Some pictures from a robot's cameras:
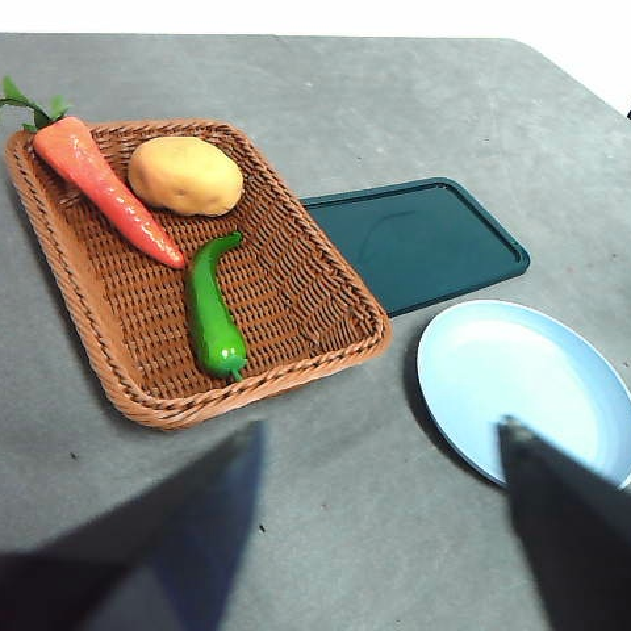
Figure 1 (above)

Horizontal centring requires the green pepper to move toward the right.
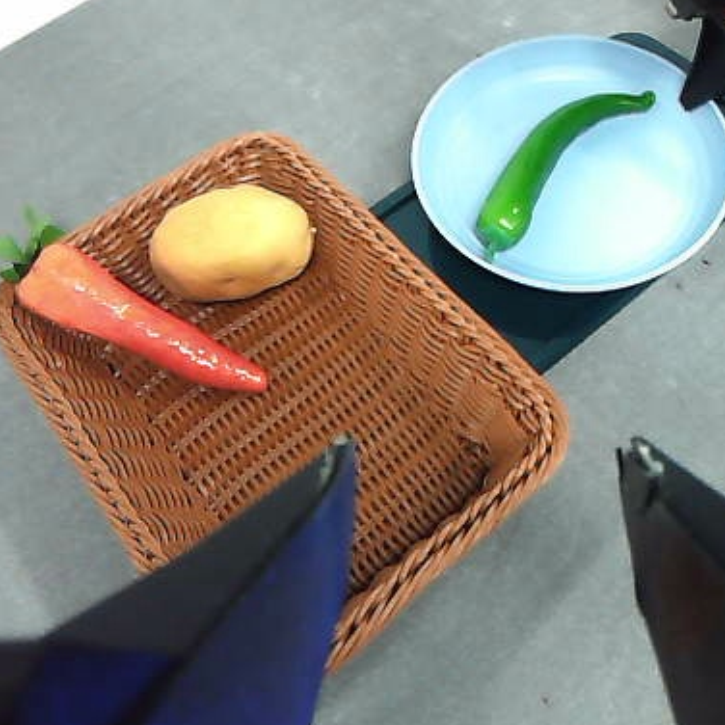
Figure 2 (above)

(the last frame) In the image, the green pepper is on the right.
